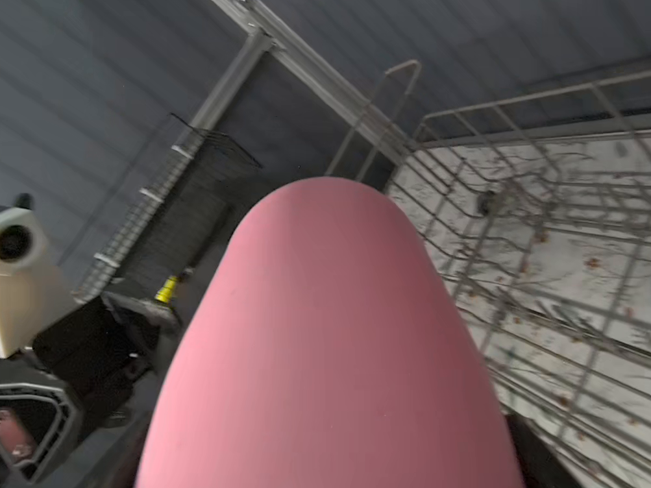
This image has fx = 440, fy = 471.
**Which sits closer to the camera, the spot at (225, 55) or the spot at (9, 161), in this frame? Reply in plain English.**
The spot at (9, 161) is nearer the lens.

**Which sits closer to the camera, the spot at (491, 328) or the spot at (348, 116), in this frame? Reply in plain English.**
The spot at (491, 328) is nearer the lens.

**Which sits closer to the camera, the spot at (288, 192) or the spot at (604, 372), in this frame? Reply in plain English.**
The spot at (288, 192) is nearer the lens.

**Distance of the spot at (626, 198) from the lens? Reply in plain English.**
It's about 450 mm away.

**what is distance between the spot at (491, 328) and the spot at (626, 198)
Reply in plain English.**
I'd say 192 mm.

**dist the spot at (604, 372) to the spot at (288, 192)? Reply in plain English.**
Looks like 390 mm.

